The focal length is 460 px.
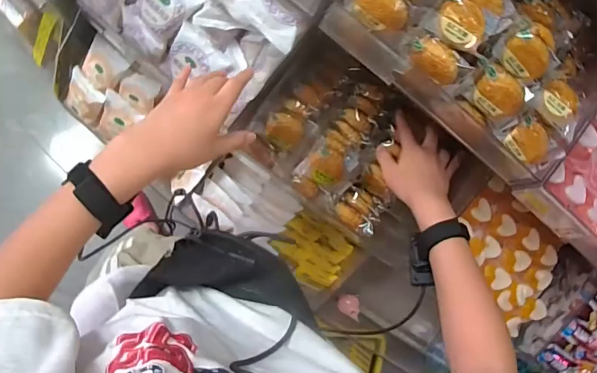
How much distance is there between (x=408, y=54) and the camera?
1.437 feet

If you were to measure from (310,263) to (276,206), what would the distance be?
12.0 centimetres

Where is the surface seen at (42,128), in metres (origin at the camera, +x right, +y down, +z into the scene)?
(-0.774, -0.146, 1.233)

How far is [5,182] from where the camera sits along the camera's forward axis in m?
1.193

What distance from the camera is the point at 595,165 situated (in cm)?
51.4

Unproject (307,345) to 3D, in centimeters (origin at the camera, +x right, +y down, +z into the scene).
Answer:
(0.8, 15.8, 43.4)

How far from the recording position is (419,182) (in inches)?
21.96

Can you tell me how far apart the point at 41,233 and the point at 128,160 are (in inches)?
4.05

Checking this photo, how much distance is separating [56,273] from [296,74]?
1.327 feet

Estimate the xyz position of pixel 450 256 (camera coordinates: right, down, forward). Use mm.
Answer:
(163, 81, 478)

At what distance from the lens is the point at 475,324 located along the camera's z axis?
42.3 centimetres

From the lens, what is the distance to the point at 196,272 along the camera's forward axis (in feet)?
1.602

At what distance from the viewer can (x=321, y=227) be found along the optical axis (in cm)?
86.4

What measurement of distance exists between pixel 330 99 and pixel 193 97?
251 mm

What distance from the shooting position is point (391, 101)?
0.653 meters

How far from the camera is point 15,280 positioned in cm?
31.1
